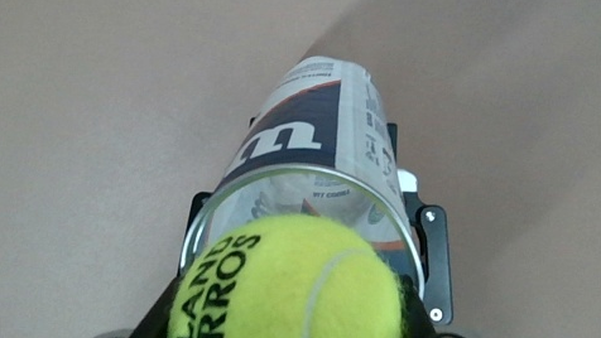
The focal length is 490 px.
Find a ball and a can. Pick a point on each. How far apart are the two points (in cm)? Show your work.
Ball: at (285, 318), depth: about 11.2 cm
Can: at (316, 153), depth: about 16.6 cm
Offset in the image plane: about 3.5 cm
Depth offset = 16.6 - 11.2 = 5.4 cm
Distance = sqrt(offset in the image plane^2 + depth offset^2) = sqrt(3.5^2 + 5.4^2) = 6.4 cm
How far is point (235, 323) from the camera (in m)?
0.112
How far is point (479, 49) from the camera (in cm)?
32.9
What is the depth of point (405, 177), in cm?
24.0
